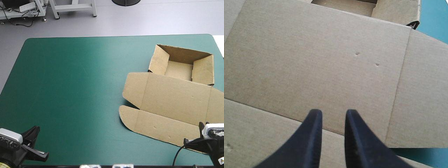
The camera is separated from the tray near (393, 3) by 43.1 cm.
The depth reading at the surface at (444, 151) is 35.0 cm.
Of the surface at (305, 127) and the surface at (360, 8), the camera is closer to the surface at (305, 127).
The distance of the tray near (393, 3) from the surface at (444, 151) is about 28.2 cm.
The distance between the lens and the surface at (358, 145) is 8.6 cm.
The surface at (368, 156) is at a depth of 7.7 cm.
